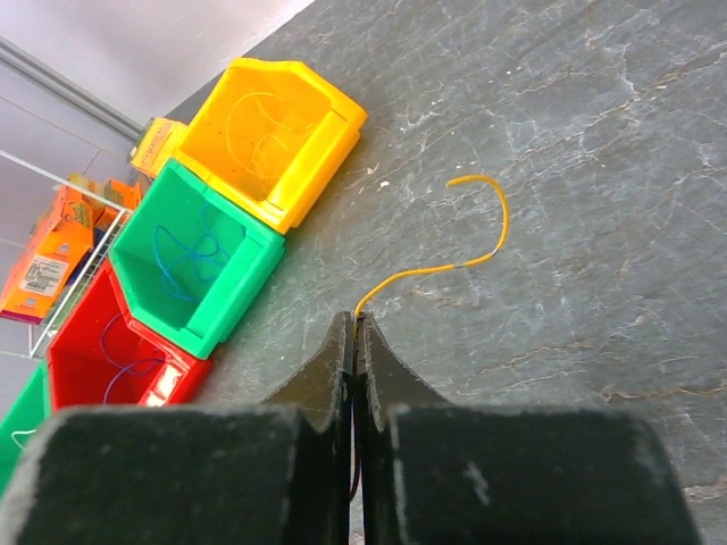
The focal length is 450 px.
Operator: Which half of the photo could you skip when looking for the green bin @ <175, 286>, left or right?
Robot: right
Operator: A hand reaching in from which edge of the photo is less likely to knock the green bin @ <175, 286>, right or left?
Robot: right
